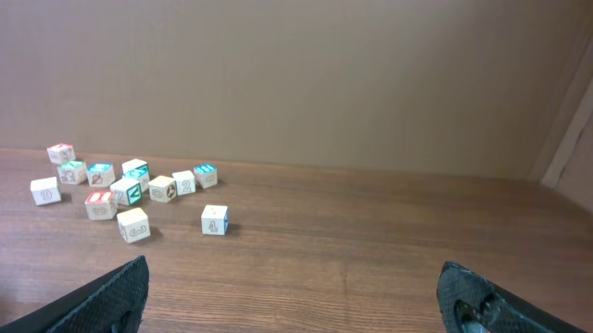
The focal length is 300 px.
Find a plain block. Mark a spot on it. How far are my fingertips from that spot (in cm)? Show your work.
Where the fingertips would meet: pixel (293, 275), depth: about 9.5 cm
Plain block: pixel (215, 214), depth: about 40.4 cm
Forward = object depth - fingertip depth = 40.4 - 9.5 = 30.9 cm
Right of the fingertips: about -10.5 cm
Down from the fingertips: about 3.1 cm
Straight-line distance = sqrt(forward^2 + right^2 + down^2) = sqrt(30.9^2 + (-10.5)^2 + 3.1^2) = 32.8 cm
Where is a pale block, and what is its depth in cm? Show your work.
Location: (44, 186)
Opposite edges: (42, 178), (48, 202)
Size in the image = sqrt((48 - 42)^2 + (202 - 178)^2) = 25 px
Physical size: about 3.8 cm
Distance = focal length * physical size / size in the image = 300 * 3.8 / 25 = 45.6 cm
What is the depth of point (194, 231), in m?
0.415
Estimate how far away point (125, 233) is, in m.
0.375
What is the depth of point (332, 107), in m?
0.593
